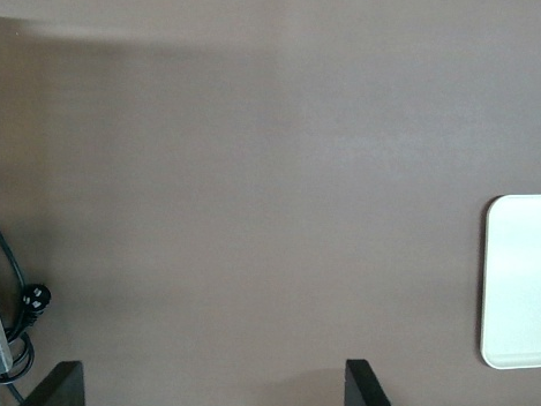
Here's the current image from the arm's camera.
- How far away from the viewer does the point at (198, 103) sit? [mm]
= 575
- What's the depth to the point at (455, 234)? [mm]
= 634
- Would you say the point at (53, 346) lies more than 400 millimeters from where the camera is? Reply YES or NO.
= YES
